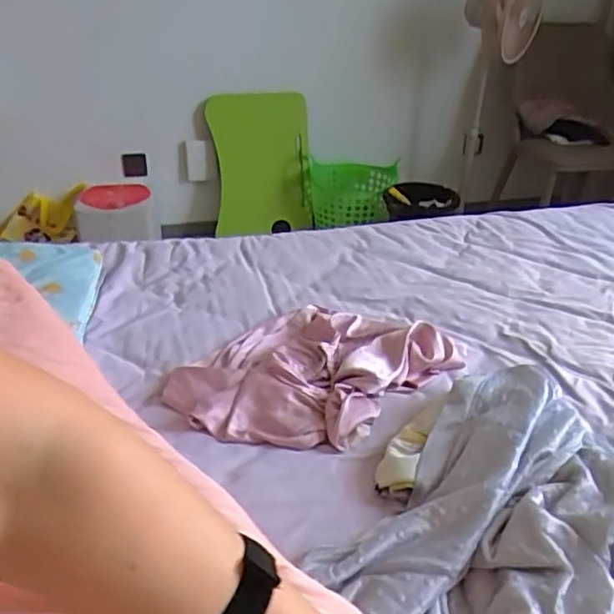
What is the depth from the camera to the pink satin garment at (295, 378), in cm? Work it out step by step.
Opposite edges: (162, 401), (463, 359)
Physical size parallel to the image plane ≈ 43.3 cm
Size in pixels = √((463 - 162)² + (401 - 359)²) = 304 px
Focal length ≈ 620 px
Depth = focal length × physical size / size in pixels = 620 × 43.3 / 304 = 88.3 cm
